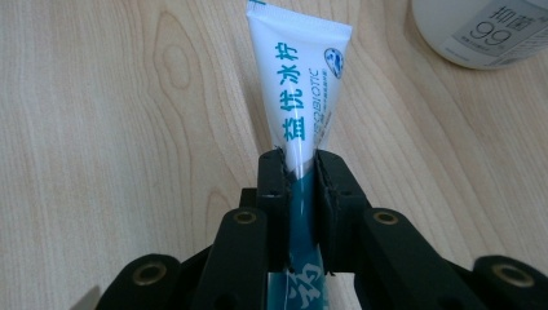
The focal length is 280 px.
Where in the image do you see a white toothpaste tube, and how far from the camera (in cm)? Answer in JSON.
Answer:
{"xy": [297, 91], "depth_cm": 9.5}

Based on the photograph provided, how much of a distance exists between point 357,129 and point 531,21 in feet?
0.243

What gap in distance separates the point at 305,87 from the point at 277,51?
0.052 feet

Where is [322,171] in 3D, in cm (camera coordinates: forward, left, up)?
(9.0, -1.6, -0.5)

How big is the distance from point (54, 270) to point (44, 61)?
0.102 m

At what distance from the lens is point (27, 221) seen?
5.00 inches

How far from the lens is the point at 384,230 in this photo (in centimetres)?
6.6

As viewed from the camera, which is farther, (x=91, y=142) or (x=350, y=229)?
(x=91, y=142)

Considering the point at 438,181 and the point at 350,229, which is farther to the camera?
the point at 438,181

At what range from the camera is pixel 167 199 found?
13.0cm

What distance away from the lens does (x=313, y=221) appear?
3.56 inches

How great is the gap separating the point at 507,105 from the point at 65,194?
220mm

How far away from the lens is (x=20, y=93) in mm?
137

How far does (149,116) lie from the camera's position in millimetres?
136

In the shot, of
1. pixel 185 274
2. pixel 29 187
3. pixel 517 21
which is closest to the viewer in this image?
pixel 185 274

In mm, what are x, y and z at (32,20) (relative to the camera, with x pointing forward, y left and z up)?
(144, 124, 70)

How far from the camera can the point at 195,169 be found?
13.3 cm

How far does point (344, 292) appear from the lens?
0.399ft
